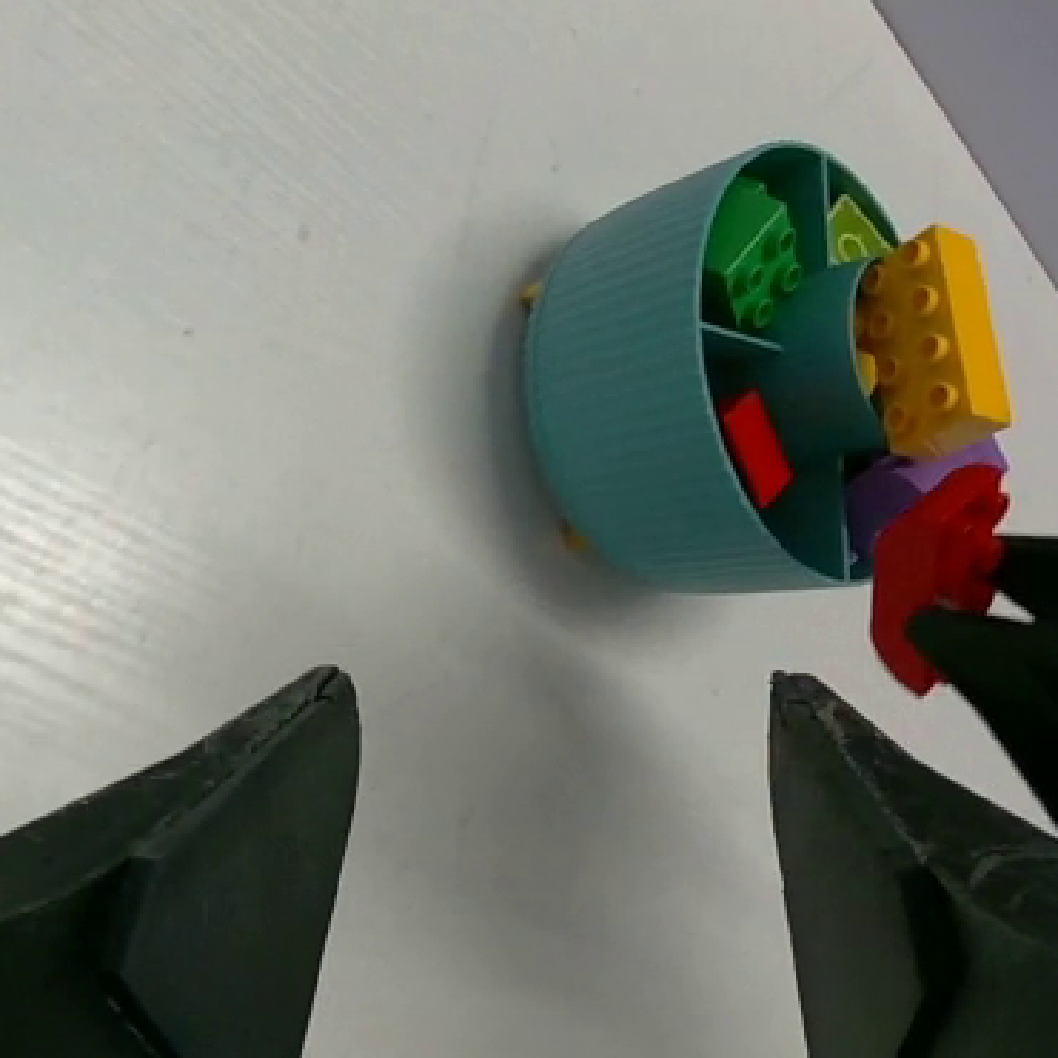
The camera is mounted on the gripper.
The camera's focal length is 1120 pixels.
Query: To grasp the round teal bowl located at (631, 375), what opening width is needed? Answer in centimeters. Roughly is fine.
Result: 11 centimeters.
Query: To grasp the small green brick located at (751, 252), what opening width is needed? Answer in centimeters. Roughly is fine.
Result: 3 centimeters.
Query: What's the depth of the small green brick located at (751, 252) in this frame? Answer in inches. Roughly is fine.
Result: 13 inches.
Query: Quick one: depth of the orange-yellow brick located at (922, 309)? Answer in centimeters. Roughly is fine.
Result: 34 centimeters.
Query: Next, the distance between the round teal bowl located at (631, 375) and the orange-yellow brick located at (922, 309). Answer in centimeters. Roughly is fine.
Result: 9 centimeters.
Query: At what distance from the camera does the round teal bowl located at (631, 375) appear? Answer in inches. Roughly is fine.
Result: 13 inches.
